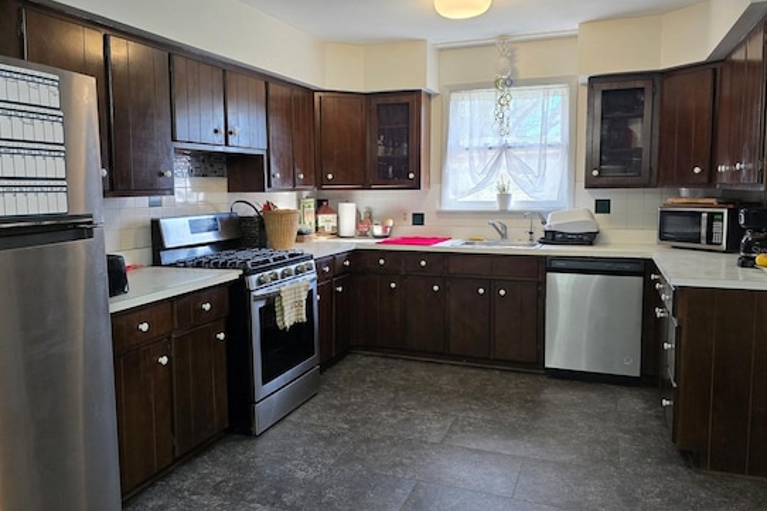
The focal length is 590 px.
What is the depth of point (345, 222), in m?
5.172
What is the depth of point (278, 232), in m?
4.172
